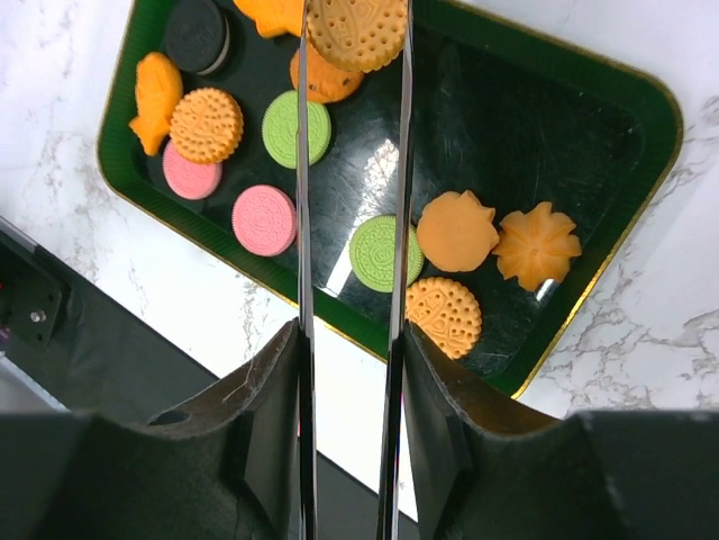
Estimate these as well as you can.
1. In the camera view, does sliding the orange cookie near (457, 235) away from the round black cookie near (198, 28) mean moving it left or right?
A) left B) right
B
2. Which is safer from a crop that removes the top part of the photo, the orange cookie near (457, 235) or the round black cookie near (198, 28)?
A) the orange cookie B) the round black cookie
A
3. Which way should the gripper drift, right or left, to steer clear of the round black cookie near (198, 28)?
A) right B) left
A
